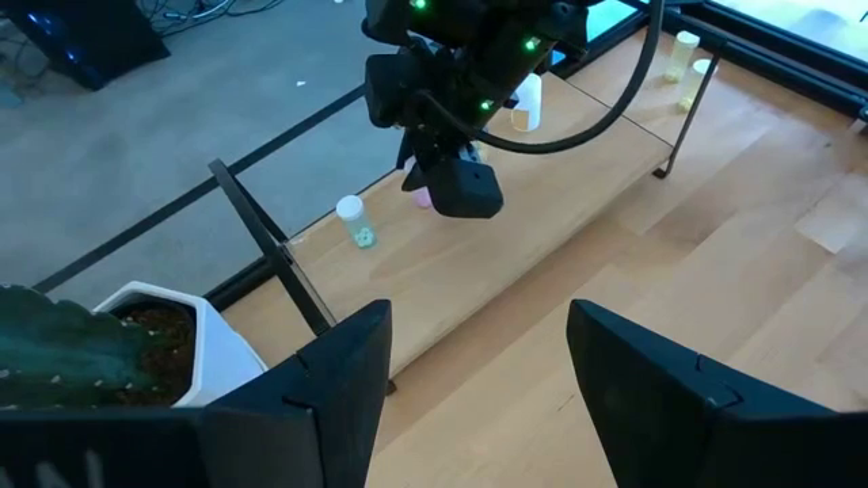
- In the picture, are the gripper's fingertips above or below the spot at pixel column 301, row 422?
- above
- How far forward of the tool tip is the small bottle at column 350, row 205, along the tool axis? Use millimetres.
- 319mm
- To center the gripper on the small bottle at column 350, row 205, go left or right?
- left
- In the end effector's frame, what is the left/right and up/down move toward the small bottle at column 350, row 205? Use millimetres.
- 96mm left and 52mm down
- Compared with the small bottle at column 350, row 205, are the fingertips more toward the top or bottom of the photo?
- bottom
